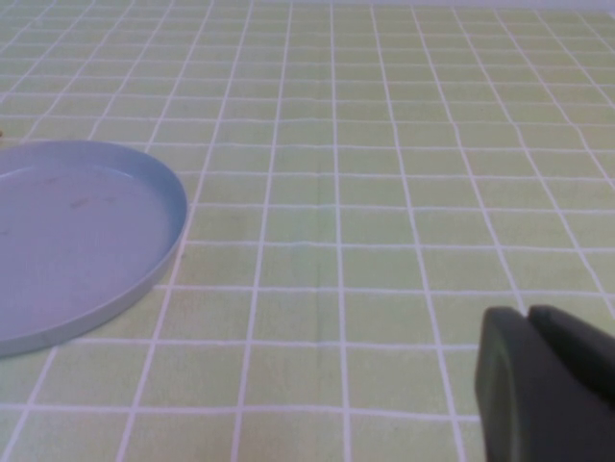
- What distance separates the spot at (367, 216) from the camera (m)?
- around 0.422 metres
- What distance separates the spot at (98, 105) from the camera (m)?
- around 0.562 metres
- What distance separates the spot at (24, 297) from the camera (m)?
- around 0.349 metres
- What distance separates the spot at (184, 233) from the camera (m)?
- around 0.404 metres
